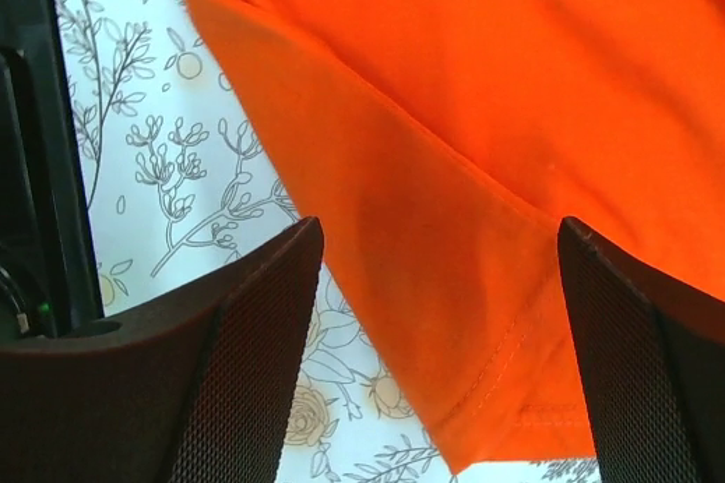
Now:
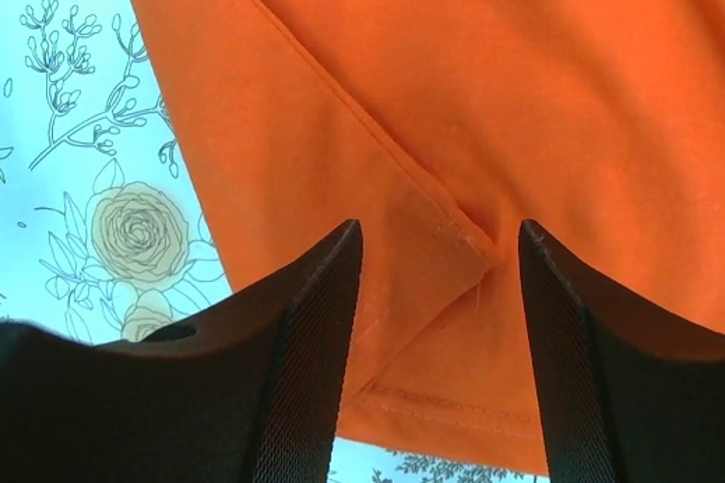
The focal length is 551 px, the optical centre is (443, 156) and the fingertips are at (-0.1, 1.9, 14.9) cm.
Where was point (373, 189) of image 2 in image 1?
[486, 227]
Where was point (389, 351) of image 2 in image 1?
[532, 370]
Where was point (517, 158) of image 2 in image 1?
[609, 180]
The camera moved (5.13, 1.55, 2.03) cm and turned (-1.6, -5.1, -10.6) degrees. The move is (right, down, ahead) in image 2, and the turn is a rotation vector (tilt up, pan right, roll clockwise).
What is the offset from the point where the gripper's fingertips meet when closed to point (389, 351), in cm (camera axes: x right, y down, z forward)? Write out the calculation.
Same point in image 1: (532, 370)
Lens distortion: small
Corrected for the turn = (532, 370) rotated by (1.6, 5.1, 10.6) degrees = (542, 373)
Parallax in x = 542 - 389 = 153 px
Pixels from centre = 542 - 443 = 99 px
Depth = (focal length * move right - pixels from centre * move ahead) / parallax = (551 * 5.13 - 99 * 2.03) / 153 = (2826.63 - 200.97) / 153 = 2625.66 / 153 = 17.2 cm
Right of the camera = (x - centre x) * depth / focal length = (389 - 443) * 17.2 / 551 = -1.7 cm
Down from the camera = (y - centre y) * depth / focal length = (351 - 156) * 17.2 / 551 = 6.1 cm
Offset = (right, down, depth) - fingertips = (-1.7, 6.1, 17.2) - (-0.1, 1.9, 14.9) = (-1.6, 4.2, 2.3) cm
Would the fingertips close on that exact spot? no
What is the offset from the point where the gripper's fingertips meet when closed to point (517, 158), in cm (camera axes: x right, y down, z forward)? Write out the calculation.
Same point in image 1: (609, 180)
Lens distortion: small
Corrected for the turn = (609, 180) rotated by (1.6, 5.1, 10.6) degrees = (657, 201)
Parallax in x = 657 - 517 = 140 px
Pixels from centre = 657 - 443 = 214 px
Depth = (focal length * move right - pixels from centre * move ahead) / parallax = (551 * 5.13 - 214 * 2.03) / 140 = (2826.63 - 434.42) / 140 = 2392.21 / 140 = 17.1 cm
Right of the camera = (x - centre x) * depth / focal length = (517 - 443) * 17.1 / 551 = 2.3 cm
Down from the camera = (y - centre y) * depth / focal length = (158 - 156) * 17.1 / 551 = 0.1 cm
Offset = (right, down, depth) - fingertips = (2.3, 0.1, 17.1) - (-0.1, 1.9, 14.9) = (2.4, -1.8, 2.2) cm
Would the fingertips close on that exact spot? no
